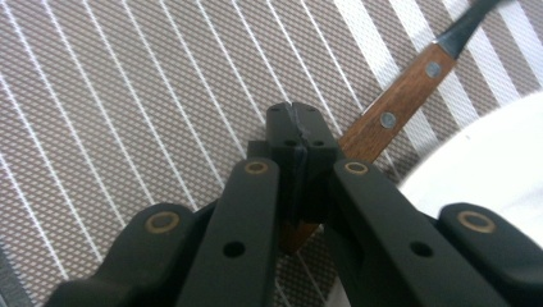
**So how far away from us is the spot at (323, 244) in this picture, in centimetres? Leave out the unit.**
11.1

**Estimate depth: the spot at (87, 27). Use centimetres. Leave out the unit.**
10.4

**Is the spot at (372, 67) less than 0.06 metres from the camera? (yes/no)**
No.

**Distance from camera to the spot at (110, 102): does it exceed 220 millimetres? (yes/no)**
No.

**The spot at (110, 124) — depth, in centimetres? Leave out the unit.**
10.3

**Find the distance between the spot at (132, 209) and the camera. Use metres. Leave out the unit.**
0.102

